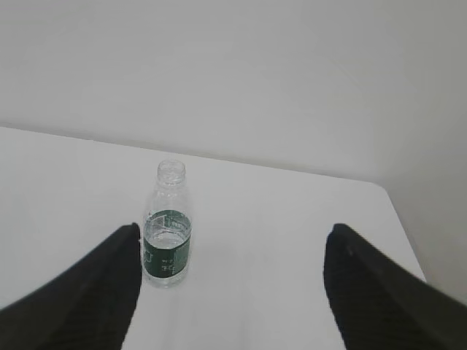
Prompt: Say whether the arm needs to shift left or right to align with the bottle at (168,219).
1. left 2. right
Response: 1

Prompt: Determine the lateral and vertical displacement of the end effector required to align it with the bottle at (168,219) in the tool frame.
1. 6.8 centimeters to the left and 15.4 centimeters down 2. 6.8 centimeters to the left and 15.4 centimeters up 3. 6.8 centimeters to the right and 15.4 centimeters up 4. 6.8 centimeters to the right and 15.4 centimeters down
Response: 1

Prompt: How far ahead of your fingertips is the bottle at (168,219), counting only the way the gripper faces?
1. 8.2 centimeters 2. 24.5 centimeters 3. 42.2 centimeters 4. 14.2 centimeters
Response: 2

